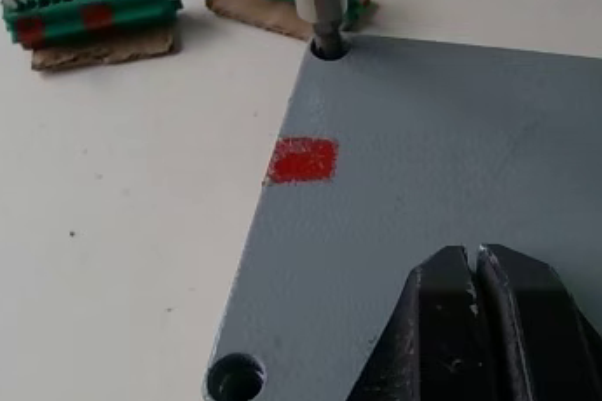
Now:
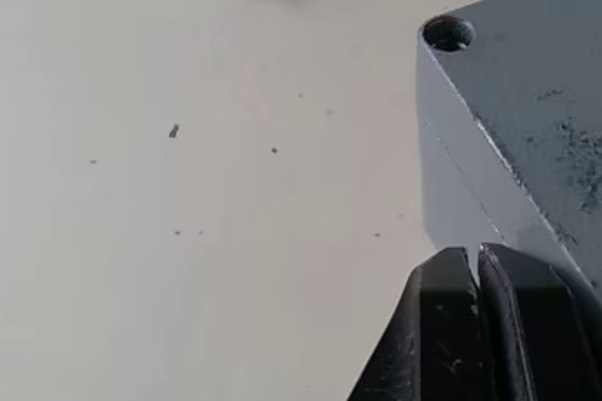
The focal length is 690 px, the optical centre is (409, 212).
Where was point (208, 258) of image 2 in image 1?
[2, 350]
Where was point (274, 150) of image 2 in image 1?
[73, 234]
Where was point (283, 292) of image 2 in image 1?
[76, 376]
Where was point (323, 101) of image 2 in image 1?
[123, 182]
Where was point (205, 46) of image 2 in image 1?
[7, 133]
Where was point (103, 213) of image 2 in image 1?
out of view
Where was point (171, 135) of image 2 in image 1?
out of view
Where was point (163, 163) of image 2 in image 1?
out of view
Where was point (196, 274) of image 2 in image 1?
out of view
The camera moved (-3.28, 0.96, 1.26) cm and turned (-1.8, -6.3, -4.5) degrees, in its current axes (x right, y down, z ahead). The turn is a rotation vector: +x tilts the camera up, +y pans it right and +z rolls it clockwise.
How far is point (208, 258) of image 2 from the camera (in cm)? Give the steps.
In image 1: (2, 350)
Lens distortion: small
Without the rotation = (2, 350) rotated by (1.8, 6.3, 4.5) degrees = (92, 293)
Parallax in x = 92 - 208 = -116 px
Pixels from centre = 92 - 409 = -317 px
Depth = (focal length * move right - pixels from centre * move ahead) / parallax = (690 * (-3.28) - (-317) * 1.26) / (-116) = (-2263.2 - (-399.42)) / (-116) = -1863.78 / (-116) = 16.1 cm
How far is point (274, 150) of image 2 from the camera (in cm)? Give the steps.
In image 1: (73, 234)
Lens distortion: small
Without the rotation = (73, 234) rotated by (1.8, 6.3, 4.5) degrees = (163, 189)
Parallax in x = 163 - 274 = -111 px
Pixels from centre = 163 - 409 = -246 px
Depth = (focal length * move right - pixels from centre * move ahead) / parallax = (690 * (-3.28) - (-246) * 1.26) / (-111) = (-2263.2 - (-309.96)) / (-111) = -1953.24 / (-111) = 17.6 cm
